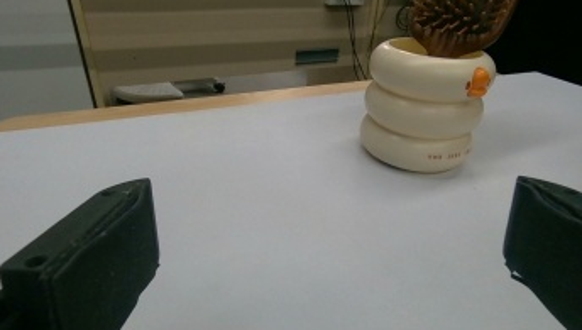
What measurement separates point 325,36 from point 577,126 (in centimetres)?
127.6

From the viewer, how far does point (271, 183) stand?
0.30 metres

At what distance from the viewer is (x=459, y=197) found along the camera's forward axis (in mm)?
294

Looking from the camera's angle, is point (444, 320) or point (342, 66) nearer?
point (444, 320)

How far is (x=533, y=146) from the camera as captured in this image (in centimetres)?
37.8

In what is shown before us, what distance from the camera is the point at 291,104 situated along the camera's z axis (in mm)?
454

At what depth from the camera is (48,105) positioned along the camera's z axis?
4.065 ft

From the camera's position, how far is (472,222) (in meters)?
0.27

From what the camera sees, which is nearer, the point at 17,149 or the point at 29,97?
the point at 17,149

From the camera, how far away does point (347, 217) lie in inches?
10.44

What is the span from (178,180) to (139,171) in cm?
3.7

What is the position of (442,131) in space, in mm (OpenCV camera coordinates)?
(123, -27, 297)

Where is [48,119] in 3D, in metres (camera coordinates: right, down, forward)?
(-0.288, -0.054, 0.434)

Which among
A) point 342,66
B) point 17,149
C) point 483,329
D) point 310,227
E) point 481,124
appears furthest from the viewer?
point 342,66

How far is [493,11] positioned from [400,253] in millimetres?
203

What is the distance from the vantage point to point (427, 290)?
0.21m

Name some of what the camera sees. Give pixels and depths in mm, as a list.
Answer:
- cup (422, 110): 293 mm
